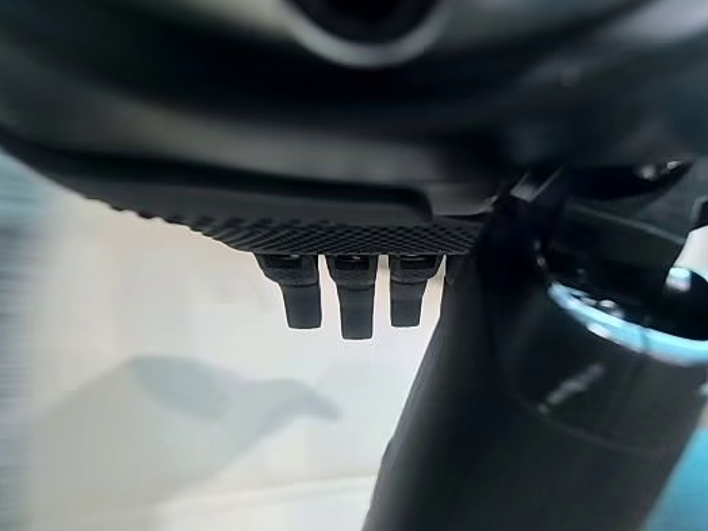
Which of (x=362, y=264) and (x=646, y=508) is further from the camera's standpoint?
(x=362, y=264)

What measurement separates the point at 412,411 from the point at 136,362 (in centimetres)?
19.7

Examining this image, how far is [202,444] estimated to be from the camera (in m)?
0.215

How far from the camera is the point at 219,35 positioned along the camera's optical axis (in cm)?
5.3

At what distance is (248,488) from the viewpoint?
8.30 inches

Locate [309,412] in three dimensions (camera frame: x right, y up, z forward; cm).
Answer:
(-2.6, -8.5, 23.6)

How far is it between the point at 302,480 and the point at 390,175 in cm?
20.9

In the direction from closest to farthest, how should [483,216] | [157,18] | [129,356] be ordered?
[157,18], [483,216], [129,356]

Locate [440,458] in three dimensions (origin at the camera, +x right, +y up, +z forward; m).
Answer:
(0.017, -0.038, 0.077)

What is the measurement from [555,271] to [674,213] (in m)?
0.021

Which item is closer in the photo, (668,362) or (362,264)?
(668,362)

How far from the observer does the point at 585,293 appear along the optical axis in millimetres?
66

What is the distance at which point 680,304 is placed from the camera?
0.063 metres

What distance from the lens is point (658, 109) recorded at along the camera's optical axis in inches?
2.05

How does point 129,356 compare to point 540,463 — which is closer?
point 540,463

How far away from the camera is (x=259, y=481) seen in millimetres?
214

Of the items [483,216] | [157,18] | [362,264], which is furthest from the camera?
[362,264]

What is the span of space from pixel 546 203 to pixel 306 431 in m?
0.205

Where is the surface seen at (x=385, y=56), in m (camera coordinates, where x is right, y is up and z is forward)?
(0.004, 0.026, 0.053)

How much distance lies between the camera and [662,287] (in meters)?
0.065

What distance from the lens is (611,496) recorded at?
0.064 meters

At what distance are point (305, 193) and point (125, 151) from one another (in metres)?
0.025
